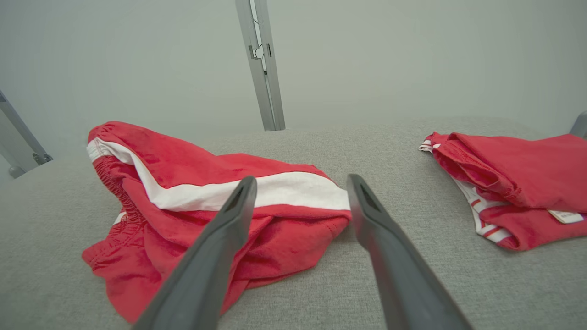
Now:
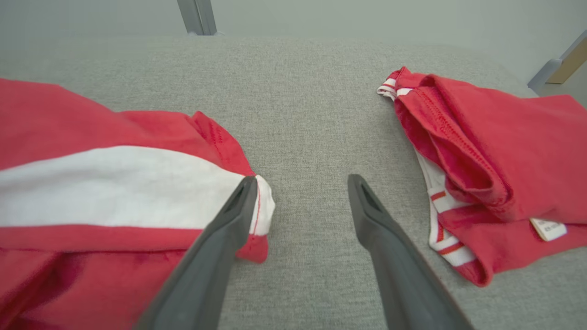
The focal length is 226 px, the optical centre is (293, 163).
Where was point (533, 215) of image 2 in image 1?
[546, 205]
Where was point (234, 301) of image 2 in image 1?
[351, 262]
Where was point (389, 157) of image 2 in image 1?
[436, 185]
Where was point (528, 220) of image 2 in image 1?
[547, 211]
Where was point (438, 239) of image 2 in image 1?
[482, 228]
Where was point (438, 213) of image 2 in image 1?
[478, 213]
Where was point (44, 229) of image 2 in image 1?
[264, 208]
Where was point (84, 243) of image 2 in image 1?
[284, 212]
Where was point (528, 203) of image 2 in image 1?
[537, 195]
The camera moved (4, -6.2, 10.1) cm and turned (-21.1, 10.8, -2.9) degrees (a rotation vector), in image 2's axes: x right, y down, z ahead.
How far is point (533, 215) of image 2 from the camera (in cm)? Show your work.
In image 1: (546, 205)
Lens distortion: too large to triangulate
Depth by eye ≈ 12.8 cm
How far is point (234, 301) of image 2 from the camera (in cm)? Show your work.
In image 1: (351, 262)
Lens distortion: small
Without the rotation = (351, 262) rotated by (21.1, -10.8, 2.9) degrees = (301, 173)
Parallax in y = 173 - 301 = -128 px
Pixels from centre = 173 - 163 = 10 px
Depth = (focal length · move down - pixels from centre · move ahead) / parallax = (226 · (-6.2) - 10 · 10.1) / (-128) = (-1401.2 - 101) / (-128) = -1502.2 / (-128) = 11.7 cm
